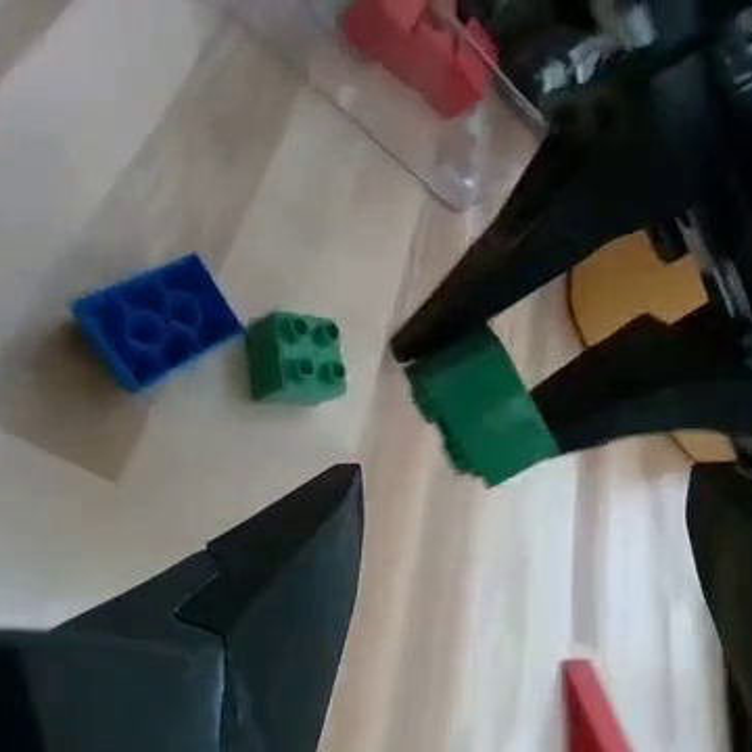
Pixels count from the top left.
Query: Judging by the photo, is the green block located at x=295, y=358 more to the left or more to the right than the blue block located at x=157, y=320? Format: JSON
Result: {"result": "right"}
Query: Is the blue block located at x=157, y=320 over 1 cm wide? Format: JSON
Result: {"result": true}
